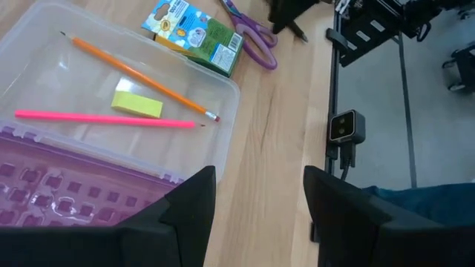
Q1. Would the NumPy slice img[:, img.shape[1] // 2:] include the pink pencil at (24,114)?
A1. no

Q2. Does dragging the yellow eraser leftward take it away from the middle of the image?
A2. yes

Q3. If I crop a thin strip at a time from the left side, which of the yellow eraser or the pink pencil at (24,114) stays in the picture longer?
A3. the yellow eraser

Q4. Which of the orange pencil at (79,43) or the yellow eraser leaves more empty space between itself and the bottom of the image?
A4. the orange pencil

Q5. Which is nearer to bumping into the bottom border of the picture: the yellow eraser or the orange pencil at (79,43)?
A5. the yellow eraser

